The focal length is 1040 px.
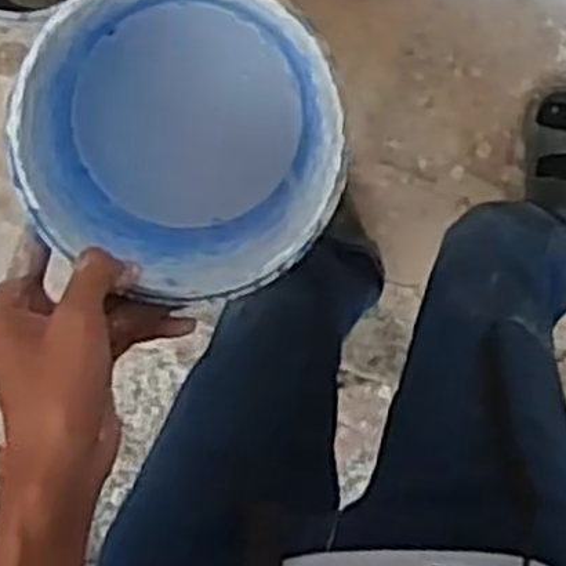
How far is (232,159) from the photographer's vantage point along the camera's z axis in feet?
2.249

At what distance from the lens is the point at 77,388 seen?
0.480m

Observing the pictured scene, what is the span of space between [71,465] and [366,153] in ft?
3.220

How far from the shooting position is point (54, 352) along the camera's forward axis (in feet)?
1.575

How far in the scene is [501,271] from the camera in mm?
851

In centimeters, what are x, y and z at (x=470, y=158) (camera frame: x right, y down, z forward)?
(25.2, -16.8, 138.2)

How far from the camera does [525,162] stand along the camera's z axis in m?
1.356

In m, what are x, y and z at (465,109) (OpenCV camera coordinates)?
(0.245, -0.231, 1.369)

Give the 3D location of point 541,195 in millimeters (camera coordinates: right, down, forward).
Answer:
(336, -113, 1331)

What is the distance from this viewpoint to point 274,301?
913 millimetres

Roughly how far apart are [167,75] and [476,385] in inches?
12.02

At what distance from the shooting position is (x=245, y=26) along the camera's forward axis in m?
0.647

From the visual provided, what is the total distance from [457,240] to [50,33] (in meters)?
0.471

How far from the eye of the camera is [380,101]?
1.380 m

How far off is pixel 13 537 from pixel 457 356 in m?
0.397

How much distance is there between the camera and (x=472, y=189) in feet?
4.560
